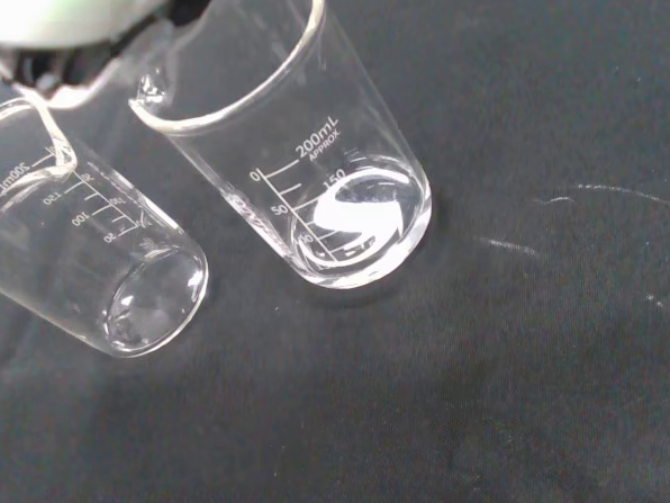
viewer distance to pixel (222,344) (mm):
273
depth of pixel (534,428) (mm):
197
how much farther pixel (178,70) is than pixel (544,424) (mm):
41
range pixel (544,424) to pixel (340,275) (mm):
91
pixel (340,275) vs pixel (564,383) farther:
pixel (340,275)
